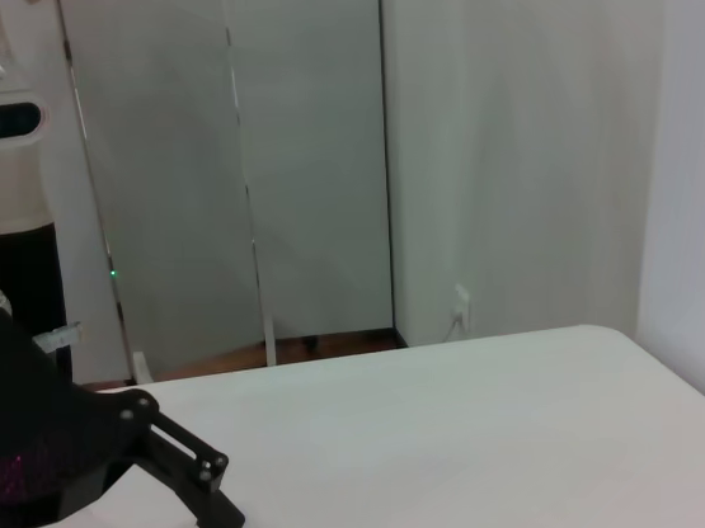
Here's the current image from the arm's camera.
how far away is the point at (233, 415) from the camera in this shot
Reply in plain English.
Answer:
The point at (233, 415) is at a depth of 0.625 metres.
How far off is the point at (593, 316) from whoever took this picture? Reply in plain English.
Answer:
The camera sees the point at (593, 316) at a depth of 0.928 metres.
In this picture, how far from the camera is the point at (356, 406)? Reply in plain English.
Answer:
From the look of it, the point at (356, 406) is 0.631 metres from the camera.
Please report how much more distance separates the camera from the point at (490, 141) than from the point at (281, 414). Reply in plain English.
Answer:
The extra depth of the point at (490, 141) over the point at (281, 414) is 0.506 metres.
How far is the point at (182, 509) from me, looking through this camera? Reply in plain English.
Answer:
The range from the camera to the point at (182, 509) is 0.514 metres.
Where along the depth axis is the point at (404, 147), counting from the camera? Reply in plain English.
Answer:
From the look of it, the point at (404, 147) is 1.491 metres from the camera.
